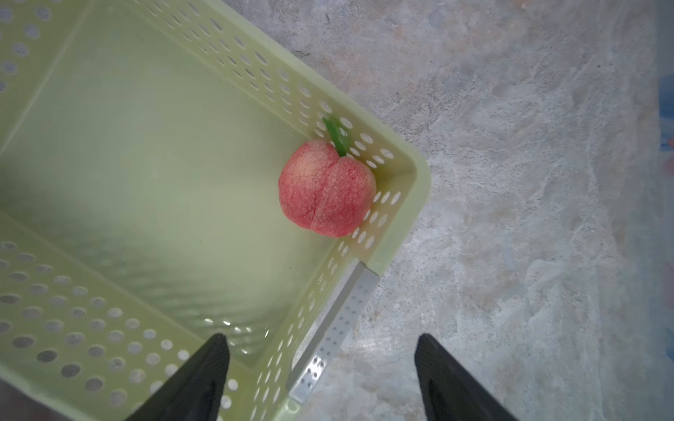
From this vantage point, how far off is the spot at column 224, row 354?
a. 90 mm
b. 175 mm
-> a
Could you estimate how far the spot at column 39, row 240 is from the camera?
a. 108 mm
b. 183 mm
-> b
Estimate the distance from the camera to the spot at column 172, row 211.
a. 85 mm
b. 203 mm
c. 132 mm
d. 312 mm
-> b
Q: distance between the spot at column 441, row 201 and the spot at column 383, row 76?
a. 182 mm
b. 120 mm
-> b
